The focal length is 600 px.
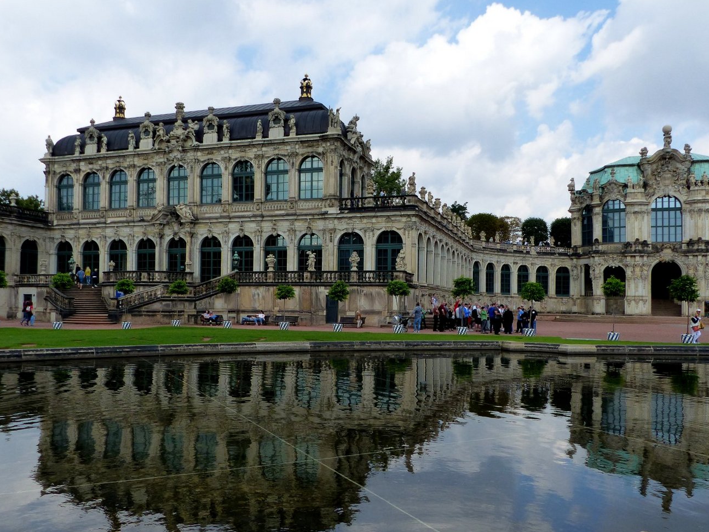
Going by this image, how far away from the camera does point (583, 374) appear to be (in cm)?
1766

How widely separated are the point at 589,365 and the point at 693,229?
52.1 meters

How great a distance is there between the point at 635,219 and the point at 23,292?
5949 centimetres

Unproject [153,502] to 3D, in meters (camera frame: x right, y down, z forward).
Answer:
(-2.10, 2.48, 6.20)

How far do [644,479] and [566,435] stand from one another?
7.58ft

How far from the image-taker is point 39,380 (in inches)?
574

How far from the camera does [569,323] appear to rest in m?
52.4

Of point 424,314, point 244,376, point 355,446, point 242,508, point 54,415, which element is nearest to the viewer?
point 242,508

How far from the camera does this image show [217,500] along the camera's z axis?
20.6 ft

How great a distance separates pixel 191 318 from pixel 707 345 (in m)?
28.9

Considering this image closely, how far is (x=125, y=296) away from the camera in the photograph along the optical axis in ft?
129

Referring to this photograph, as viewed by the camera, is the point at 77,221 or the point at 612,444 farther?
the point at 77,221

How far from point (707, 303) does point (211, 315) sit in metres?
49.7

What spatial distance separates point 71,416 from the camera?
1023 cm

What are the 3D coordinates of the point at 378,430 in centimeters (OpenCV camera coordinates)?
(39, 265, 960)

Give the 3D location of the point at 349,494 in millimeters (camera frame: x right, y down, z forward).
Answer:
(-61, 2516, 6557)

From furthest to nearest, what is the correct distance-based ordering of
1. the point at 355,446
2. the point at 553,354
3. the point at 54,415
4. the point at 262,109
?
the point at 262,109 → the point at 553,354 → the point at 54,415 → the point at 355,446

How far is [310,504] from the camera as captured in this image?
20.5 feet

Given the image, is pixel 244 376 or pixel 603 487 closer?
pixel 603 487

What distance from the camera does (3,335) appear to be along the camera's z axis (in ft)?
81.3

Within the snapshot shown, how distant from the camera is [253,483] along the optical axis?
682cm

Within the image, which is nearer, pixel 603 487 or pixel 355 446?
pixel 603 487

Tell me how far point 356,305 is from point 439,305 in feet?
17.5
